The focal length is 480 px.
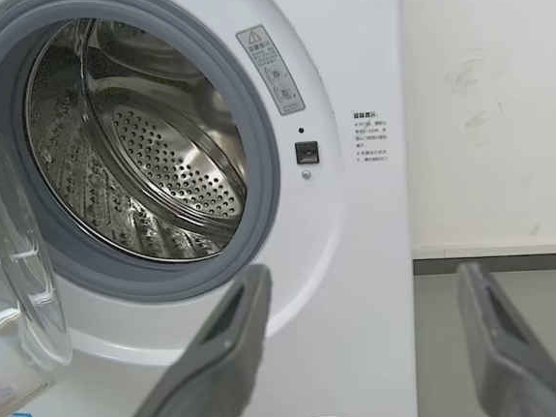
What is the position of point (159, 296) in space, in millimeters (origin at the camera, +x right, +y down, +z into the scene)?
(-140, 106, 589)

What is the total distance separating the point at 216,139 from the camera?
0.909 metres

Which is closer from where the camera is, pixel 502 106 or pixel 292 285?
pixel 292 285

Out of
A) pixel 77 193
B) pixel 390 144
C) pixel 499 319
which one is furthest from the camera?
pixel 77 193

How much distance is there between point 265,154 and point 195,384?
42.0 centimetres

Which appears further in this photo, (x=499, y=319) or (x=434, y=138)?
(x=434, y=138)

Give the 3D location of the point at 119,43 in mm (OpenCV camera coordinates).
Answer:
(-264, -278, 884)

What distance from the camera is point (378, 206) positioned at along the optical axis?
465 mm

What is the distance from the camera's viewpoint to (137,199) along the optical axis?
0.947 meters

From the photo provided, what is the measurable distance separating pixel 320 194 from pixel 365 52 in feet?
0.478

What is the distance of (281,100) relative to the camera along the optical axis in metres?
0.469

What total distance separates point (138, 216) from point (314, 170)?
20.67 inches

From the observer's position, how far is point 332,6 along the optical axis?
410mm

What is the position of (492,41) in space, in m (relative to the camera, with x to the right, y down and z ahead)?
(0.420, -0.331, 0.911)

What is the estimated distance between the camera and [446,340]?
2.921 feet

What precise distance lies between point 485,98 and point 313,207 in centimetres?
63.6

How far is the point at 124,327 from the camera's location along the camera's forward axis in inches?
24.30

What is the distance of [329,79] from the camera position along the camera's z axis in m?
0.432

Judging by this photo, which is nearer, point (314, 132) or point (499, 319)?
point (499, 319)

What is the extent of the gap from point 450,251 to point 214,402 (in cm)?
106.9

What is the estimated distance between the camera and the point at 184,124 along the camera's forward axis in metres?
0.913

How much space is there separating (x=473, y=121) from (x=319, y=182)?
62.4 centimetres

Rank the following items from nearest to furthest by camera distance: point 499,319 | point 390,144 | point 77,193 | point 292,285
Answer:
1. point 499,319
2. point 390,144
3. point 292,285
4. point 77,193
